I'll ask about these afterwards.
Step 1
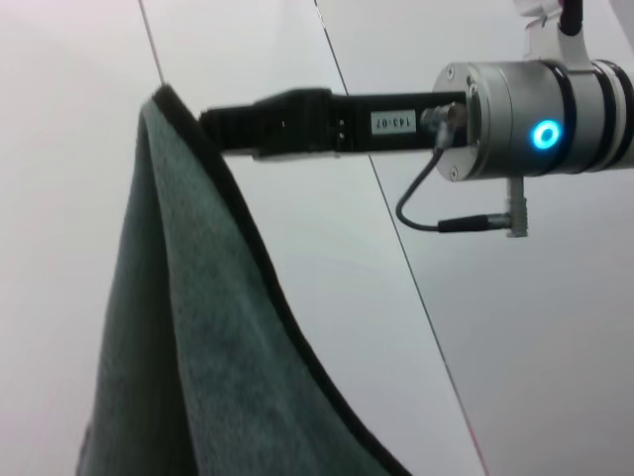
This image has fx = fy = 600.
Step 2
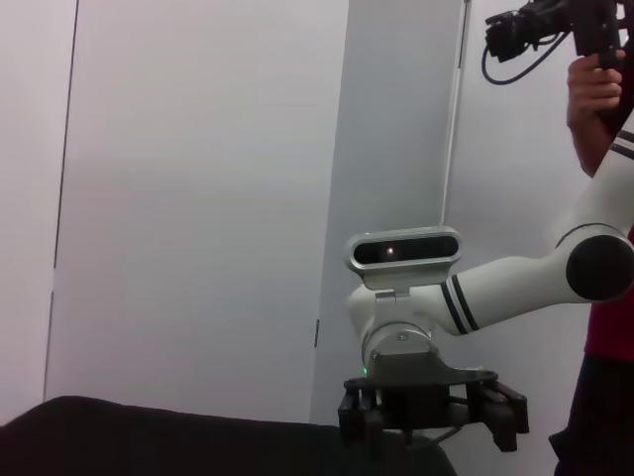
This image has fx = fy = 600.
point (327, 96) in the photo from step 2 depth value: 77 cm
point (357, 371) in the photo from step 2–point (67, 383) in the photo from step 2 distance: 36 cm
